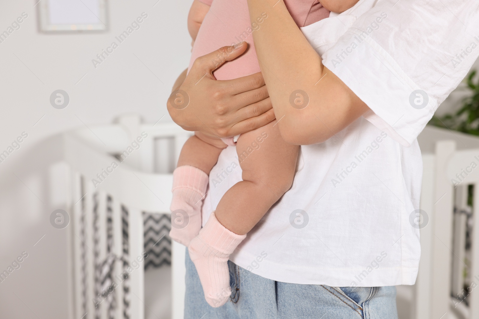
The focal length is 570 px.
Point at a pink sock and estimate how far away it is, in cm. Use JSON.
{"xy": [214, 259], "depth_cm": 78.4}
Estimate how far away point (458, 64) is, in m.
0.644
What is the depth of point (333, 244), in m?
0.729
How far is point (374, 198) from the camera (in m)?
0.725
